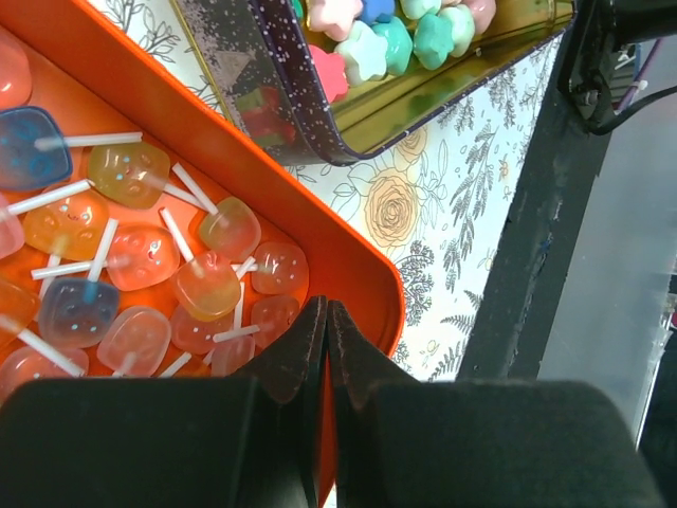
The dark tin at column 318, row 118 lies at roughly 0.12 m from the camera.
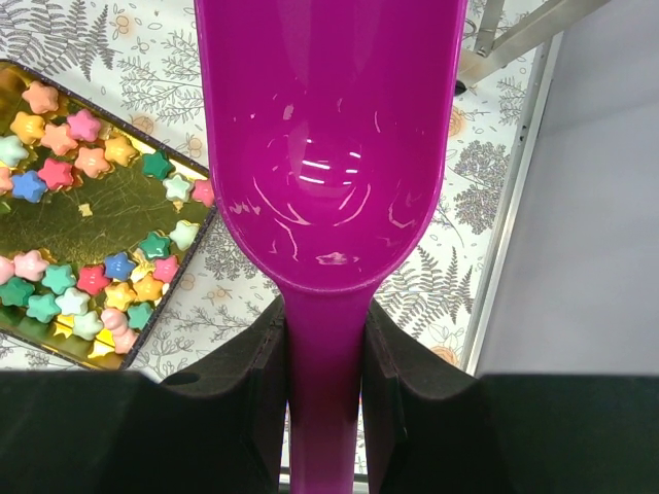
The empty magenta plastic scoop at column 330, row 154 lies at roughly 0.11 m from the camera.
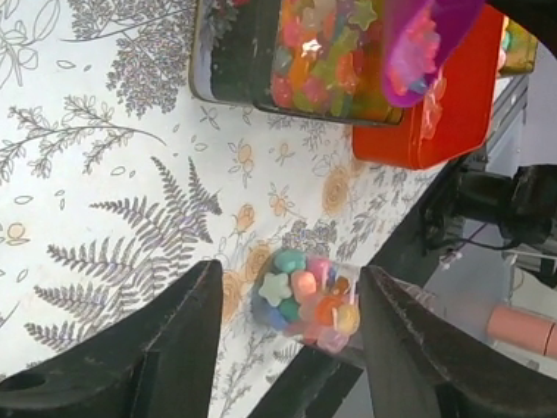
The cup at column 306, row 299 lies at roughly 0.39 m from the camera.
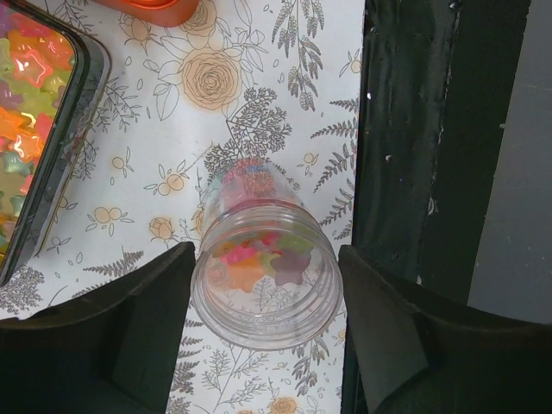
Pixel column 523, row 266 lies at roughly 0.32 m from the camera.
